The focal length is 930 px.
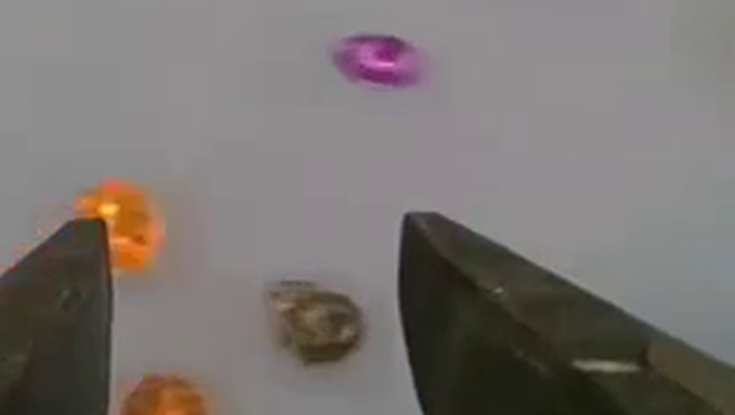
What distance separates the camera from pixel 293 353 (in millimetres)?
250

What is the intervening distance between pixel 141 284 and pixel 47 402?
0.177m

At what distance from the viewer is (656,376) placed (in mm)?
75

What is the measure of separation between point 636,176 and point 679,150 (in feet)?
0.050

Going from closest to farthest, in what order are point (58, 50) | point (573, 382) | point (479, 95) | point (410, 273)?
point (573, 382) → point (410, 273) → point (58, 50) → point (479, 95)

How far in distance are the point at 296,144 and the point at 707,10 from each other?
13.0cm

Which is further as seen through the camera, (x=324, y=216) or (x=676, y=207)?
(x=676, y=207)

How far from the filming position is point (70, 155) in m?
0.244

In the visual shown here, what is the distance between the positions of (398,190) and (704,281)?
0.287ft

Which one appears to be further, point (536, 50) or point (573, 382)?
point (536, 50)

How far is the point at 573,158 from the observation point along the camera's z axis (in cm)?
27.9

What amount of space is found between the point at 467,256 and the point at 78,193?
0.170 meters

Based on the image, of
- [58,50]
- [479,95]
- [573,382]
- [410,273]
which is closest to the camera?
[573,382]

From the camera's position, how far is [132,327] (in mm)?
242

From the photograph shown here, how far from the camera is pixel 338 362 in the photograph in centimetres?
24.8

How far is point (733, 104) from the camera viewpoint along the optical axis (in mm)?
293

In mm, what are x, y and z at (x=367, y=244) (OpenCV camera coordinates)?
(-1, 10, 261)

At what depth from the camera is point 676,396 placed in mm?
72

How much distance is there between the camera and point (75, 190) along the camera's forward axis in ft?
0.797

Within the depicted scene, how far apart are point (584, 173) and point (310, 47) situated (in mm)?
84

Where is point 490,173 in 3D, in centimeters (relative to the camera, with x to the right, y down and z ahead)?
(3.3, -1.0, 27.3)

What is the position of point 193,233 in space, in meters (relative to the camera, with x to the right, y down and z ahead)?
(-0.047, 0.007, 0.250)

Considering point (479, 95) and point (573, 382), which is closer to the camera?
point (573, 382)
